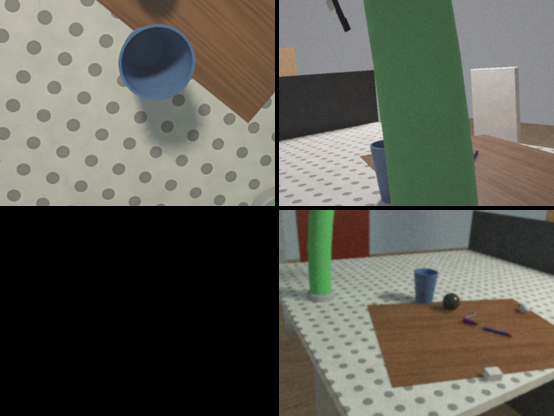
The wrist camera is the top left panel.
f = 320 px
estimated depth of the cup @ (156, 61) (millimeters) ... 434
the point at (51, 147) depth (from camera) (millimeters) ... 463
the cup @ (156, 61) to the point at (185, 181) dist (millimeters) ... 195
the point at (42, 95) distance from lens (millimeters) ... 437
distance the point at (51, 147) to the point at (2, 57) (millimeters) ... 142
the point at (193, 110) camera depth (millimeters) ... 468
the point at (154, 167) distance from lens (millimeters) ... 491
